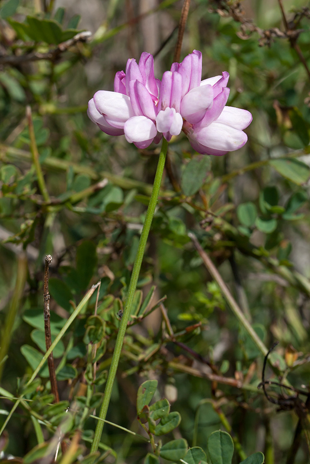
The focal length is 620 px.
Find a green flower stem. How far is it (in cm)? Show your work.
Position in the image: (130, 296)
Opposite edges: (93, 451), (165, 140)
Apparent size = √((165 − 93)² + (451 − 140)²) = 319 px
Physical size ≈ 5.2 cm
Distance from the camera = focal length × physical size / apparent size = 620 × 5.2 / 319 = 10.1 cm
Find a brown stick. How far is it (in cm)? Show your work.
Position in the image: (48, 330)
Opposite edges: (45, 257), (55, 402)
Apparent size = √((55 − 45)² + (402 − 257)²) = 145 px
Physical size ≈ 2.7 cm
Distance from the camera = focal length × physical size / apparent size = 620 × 2.7 / 145 = 11.5 cm
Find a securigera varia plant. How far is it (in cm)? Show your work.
Position in the image: (157, 122)
Opposite edges: (93, 451), (196, 50)
Apparent size = √((196 − 93)² + (451 − 50)²) = 414 px
Physical size ≈ 7.1 cm
Distance from the camera = focal length × physical size / apparent size = 620 × 7.1 / 414 = 10.6 cm
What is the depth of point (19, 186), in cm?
15.2
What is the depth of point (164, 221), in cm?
15.0
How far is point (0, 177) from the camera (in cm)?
15.2
